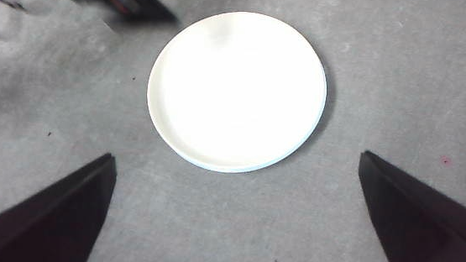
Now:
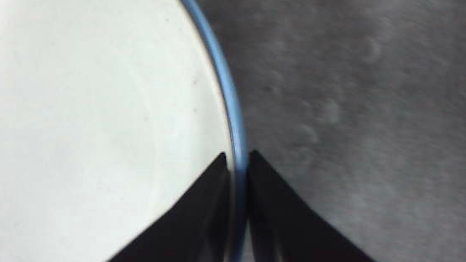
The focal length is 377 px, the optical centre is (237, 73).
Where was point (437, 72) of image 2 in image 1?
[373, 57]
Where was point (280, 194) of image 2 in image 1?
on the gripper
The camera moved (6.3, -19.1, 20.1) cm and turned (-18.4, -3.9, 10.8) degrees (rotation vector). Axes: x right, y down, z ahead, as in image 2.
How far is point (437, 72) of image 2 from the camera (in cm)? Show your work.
Match in image 1: (373, 57)
Lens distortion: small
With the camera's turn undone = (373, 57) rotated by (18.4, 3.9, -10.8) degrees = (397, -104)
Shift in y = -104 - 72 = -176 px
Pixels from centre = -104 - 73 = -177 px
Depth = (focal length * move down - pixels from centre * move ahead) / shift = (377 * (-19.1) - (-177) * 20.1) / (-176) = (-7200.7 - (-3557.7)) / (-176) = -3643 / (-176) = 20.7 cm
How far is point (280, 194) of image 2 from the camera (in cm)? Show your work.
Match in image 1: it moves with the camera, so can't triangulate
Depth by eye: about 9.2 cm
